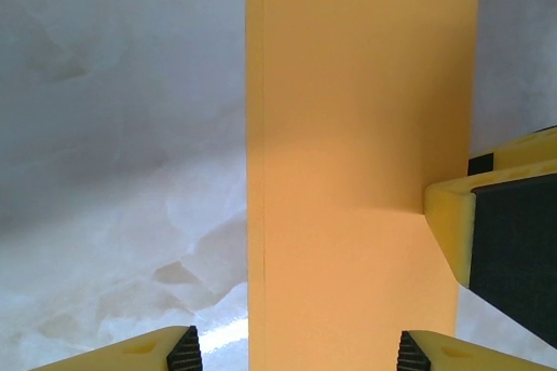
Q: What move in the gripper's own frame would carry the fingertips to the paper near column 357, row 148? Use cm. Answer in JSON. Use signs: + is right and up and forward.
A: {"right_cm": 2.3, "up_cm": 1.4, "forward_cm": 9.3}
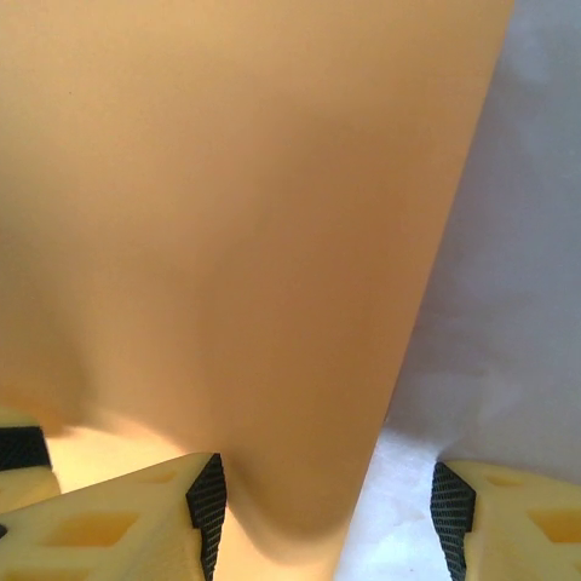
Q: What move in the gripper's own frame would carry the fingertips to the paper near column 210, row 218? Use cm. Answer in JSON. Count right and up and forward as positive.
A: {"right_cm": -2.2, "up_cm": 4.8, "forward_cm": 1.3}
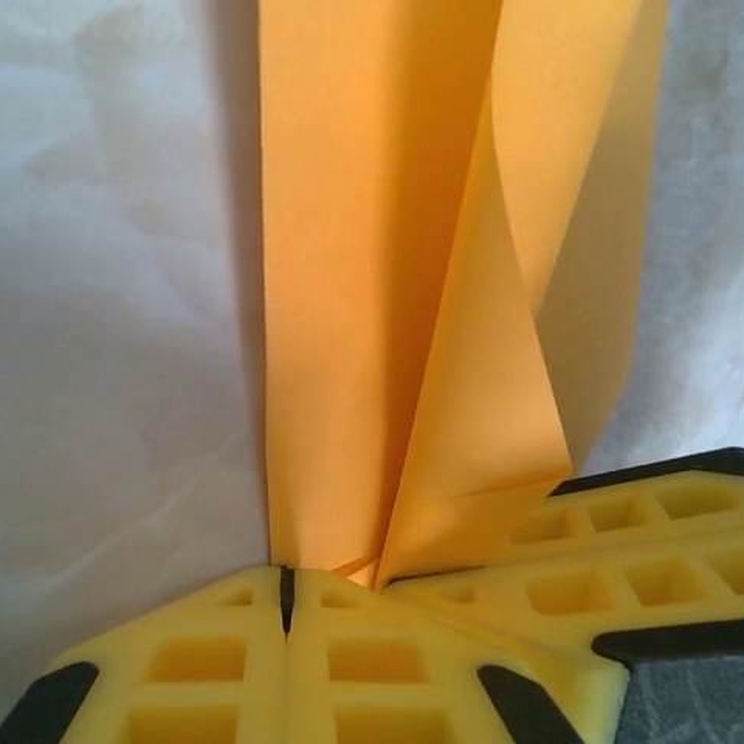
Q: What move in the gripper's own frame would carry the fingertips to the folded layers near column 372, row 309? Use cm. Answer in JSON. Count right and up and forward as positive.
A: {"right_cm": 1.2, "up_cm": 4.3, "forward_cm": 1.1}
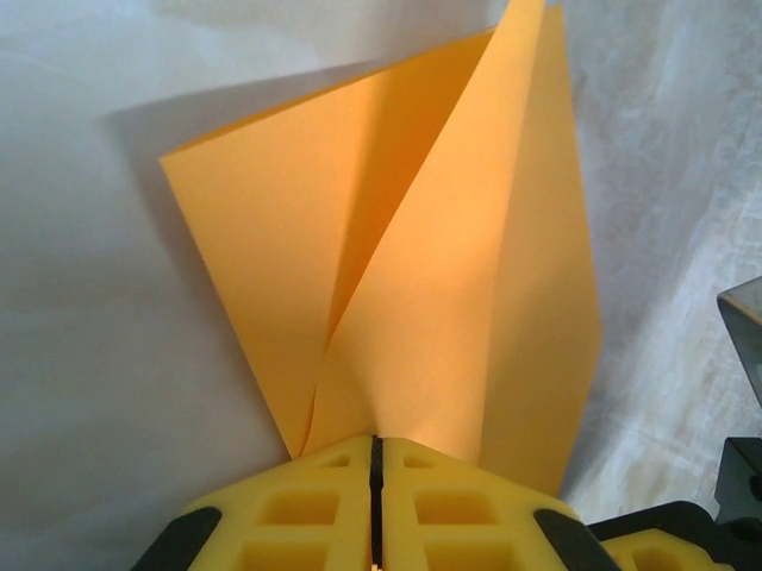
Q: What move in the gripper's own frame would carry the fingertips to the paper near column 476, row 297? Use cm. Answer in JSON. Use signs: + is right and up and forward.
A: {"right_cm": 2.2, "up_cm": 2.4, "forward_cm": 2.5}
